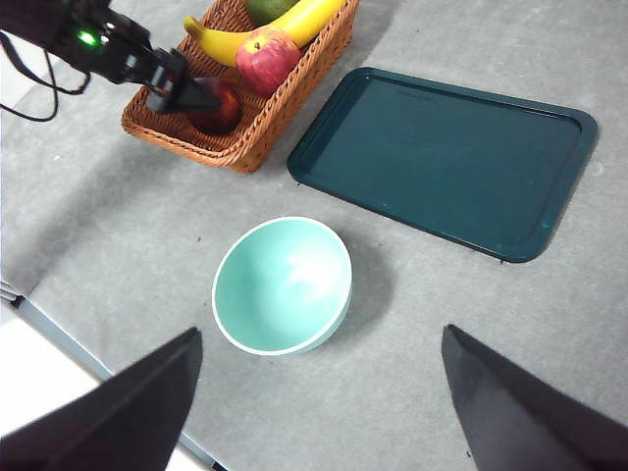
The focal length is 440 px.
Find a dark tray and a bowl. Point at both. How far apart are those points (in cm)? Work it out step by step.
Dark tray: pixel (447, 156), depth ≈ 42.8 cm
Bowl: pixel (282, 285), depth ≈ 41.7 cm
Difference in the image plane ≈ 20.2 cm
Depth difference = 42.8 - 41.7 = 1.1 cm
Straight-line distance = √(difference in the image plane² + depth difference²) = √(20.2² + 1.1²) = 20.2 cm
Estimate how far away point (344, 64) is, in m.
0.536
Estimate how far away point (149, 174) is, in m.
0.546
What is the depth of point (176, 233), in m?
0.489
